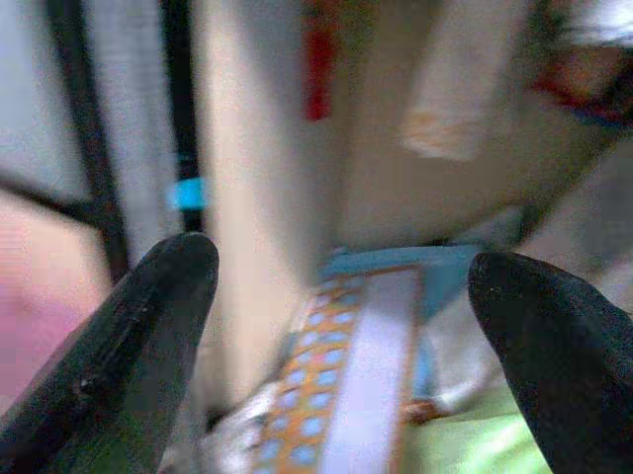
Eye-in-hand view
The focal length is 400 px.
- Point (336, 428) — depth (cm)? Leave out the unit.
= 57.1
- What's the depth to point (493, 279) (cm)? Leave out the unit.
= 9.3
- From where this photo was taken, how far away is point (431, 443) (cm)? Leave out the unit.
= 41.8
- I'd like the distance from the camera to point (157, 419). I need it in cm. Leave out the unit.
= 7.0
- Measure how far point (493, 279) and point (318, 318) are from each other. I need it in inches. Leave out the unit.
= 27.4
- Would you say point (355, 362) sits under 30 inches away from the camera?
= Yep.
